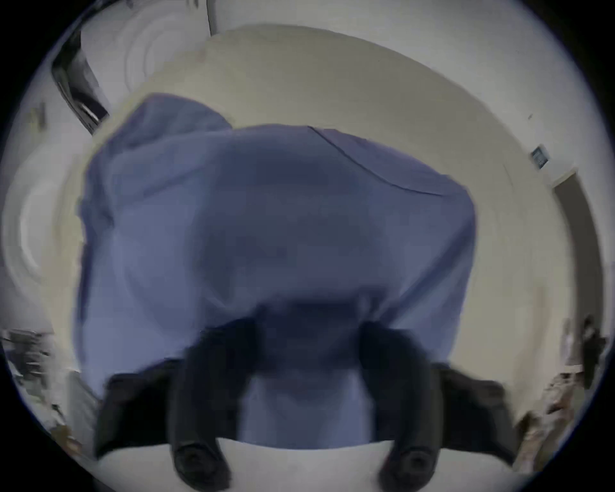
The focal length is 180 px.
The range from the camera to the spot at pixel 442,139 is 18.9 cm.
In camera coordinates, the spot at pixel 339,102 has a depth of 17.9 cm.
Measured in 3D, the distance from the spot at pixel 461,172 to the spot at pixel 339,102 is 19.5 cm.
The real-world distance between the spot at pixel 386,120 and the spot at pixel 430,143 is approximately 6.9 cm.
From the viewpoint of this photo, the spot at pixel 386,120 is 18.2 cm away.
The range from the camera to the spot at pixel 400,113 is 18.7 cm.
